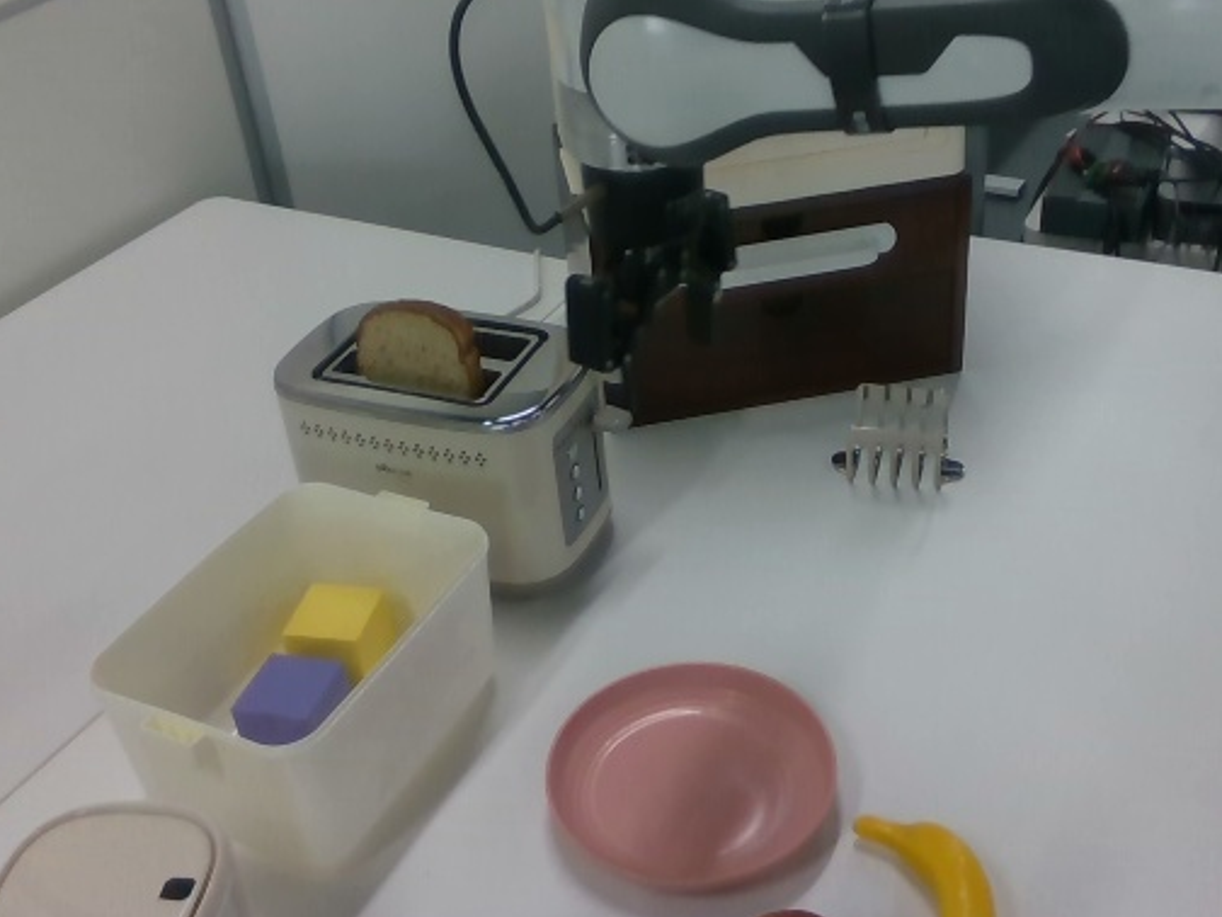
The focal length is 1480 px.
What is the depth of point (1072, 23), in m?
0.61
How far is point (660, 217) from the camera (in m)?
0.87
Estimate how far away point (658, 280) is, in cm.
90.9
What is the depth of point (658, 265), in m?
0.91
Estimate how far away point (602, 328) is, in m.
0.89
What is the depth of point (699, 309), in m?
0.99
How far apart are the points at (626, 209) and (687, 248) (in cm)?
6.7
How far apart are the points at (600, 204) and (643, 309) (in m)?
0.07
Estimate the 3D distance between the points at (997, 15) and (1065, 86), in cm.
4.2
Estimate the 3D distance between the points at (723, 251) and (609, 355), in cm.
12.5
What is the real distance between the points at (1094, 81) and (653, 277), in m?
0.34
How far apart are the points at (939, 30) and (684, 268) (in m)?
0.34
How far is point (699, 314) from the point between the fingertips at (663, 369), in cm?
4.7
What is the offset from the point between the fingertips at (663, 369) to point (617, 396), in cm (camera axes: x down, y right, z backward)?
1.7, -3.0, 4.5
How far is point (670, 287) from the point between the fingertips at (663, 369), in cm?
6.7
